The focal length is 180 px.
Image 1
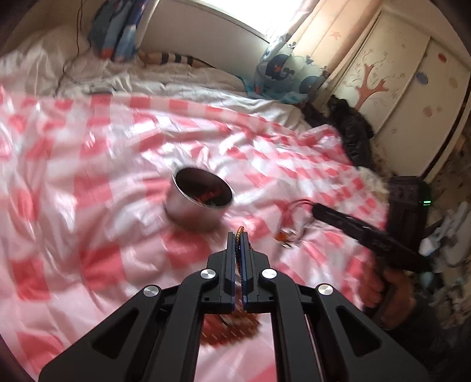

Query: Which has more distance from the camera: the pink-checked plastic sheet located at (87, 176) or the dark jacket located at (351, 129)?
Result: dark jacket
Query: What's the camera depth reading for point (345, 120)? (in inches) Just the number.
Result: 35.1
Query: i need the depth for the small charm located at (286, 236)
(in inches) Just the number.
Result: 12.4
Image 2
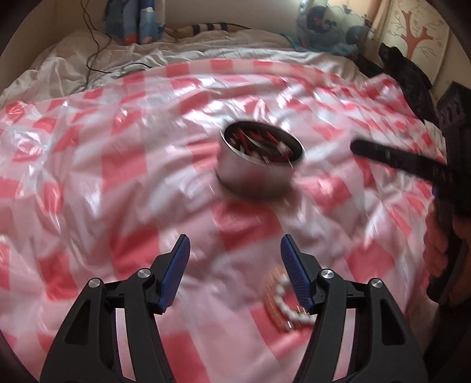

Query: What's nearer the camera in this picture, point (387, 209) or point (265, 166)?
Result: point (265, 166)
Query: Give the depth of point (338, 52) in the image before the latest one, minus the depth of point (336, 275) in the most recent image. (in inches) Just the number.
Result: 35.9
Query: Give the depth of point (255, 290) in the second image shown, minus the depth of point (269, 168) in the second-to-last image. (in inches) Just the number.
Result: -12.7
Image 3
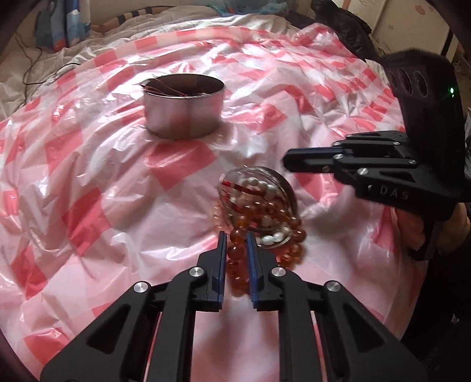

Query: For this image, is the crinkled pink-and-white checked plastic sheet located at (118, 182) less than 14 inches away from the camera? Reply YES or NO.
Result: YES
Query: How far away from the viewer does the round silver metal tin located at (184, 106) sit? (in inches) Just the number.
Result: 6.1
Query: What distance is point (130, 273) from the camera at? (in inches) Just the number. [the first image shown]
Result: 6.3
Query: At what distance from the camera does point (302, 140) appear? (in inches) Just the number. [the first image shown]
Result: 32.4
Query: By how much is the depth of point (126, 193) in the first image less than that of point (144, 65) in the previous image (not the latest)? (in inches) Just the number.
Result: 6.8
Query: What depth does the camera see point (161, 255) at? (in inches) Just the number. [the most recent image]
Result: 4.9
